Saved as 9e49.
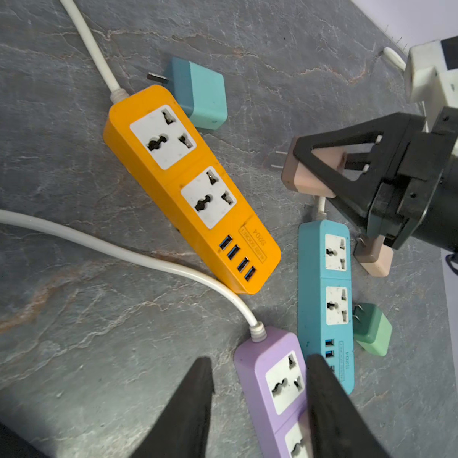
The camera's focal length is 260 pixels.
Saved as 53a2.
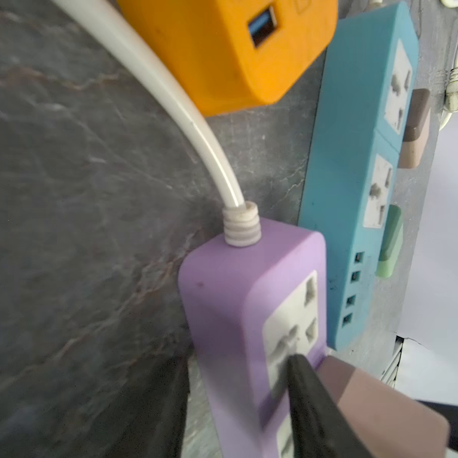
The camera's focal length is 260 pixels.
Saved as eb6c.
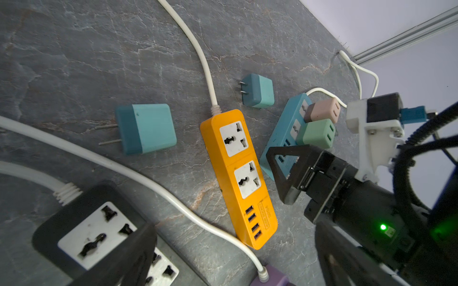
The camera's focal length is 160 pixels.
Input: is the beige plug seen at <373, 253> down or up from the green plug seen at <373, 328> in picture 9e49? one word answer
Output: Up
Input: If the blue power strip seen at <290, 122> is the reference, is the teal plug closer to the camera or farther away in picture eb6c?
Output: Closer
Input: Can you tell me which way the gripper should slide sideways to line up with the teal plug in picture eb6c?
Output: Left
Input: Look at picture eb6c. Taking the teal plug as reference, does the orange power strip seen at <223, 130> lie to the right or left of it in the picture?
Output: Right
